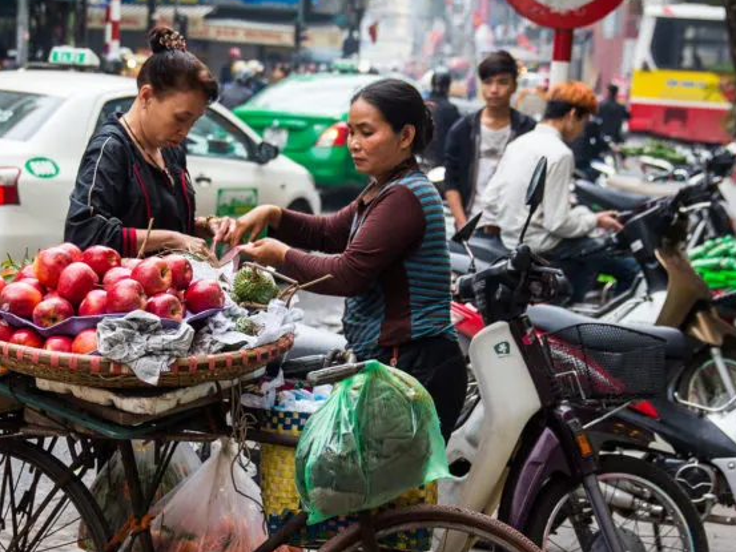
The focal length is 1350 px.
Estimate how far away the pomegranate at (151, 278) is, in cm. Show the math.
Edge pixels: (130, 276), (172, 276)
Physical size ~ 9.6 cm
Size in pixels = 172 - 130 = 42 px
Depth = focal length * physical size / size in pixels = 1350 * 9.6 / 42 = 308.6 cm
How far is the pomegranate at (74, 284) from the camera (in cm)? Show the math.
Edge pixels: (89, 265), (60, 297)
Physical size ~ 9.8 cm
Size in pixels = sqrt((89 - 60)**2 + (297 - 265)**2) = 43 px
Depth = focal length * physical size / size in pixels = 1350 * 9.8 / 43 = 307.7 cm
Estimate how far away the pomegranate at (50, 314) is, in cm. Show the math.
Edge pixels: (33, 311), (74, 311)
Physical size ~ 9.4 cm
Size in pixels = 74 - 33 = 41 px
Depth = focal length * physical size / size in pixels = 1350 * 9.4 / 41 = 309.5 cm
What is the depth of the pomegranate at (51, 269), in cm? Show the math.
Edge pixels: (68, 245), (41, 284)
Physical size ~ 11.5 cm
Size in pixels = sqrt((68 - 41)**2 + (284 - 245)**2) = 47 px
Depth = focal length * physical size / size in pixels = 1350 * 11.5 / 47 = 330.3 cm
